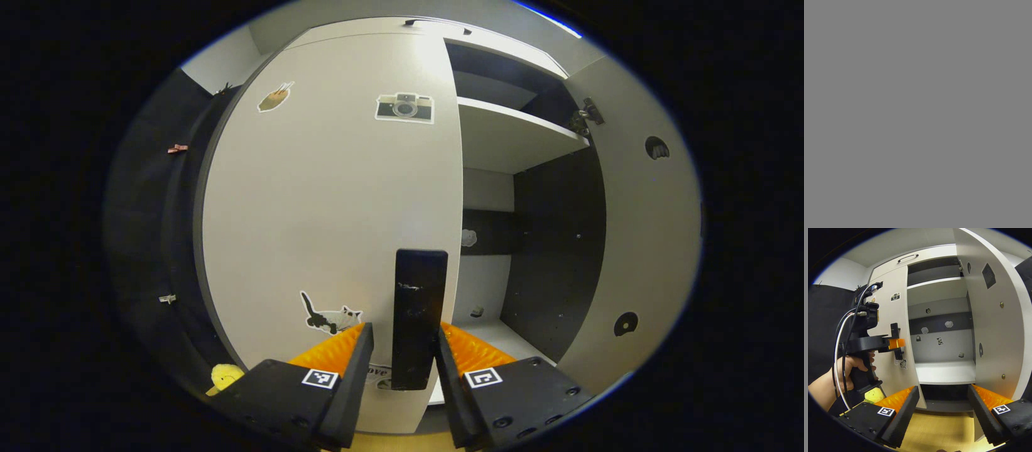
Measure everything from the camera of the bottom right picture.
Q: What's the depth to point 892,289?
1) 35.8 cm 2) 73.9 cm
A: 1) 35.8 cm
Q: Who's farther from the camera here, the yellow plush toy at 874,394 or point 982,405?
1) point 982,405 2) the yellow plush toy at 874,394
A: 2) the yellow plush toy at 874,394
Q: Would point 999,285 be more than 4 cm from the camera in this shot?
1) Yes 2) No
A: 1) Yes
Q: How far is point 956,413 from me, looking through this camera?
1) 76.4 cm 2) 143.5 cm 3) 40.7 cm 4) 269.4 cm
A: 3) 40.7 cm
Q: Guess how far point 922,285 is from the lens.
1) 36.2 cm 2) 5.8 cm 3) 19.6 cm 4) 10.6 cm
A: 1) 36.2 cm
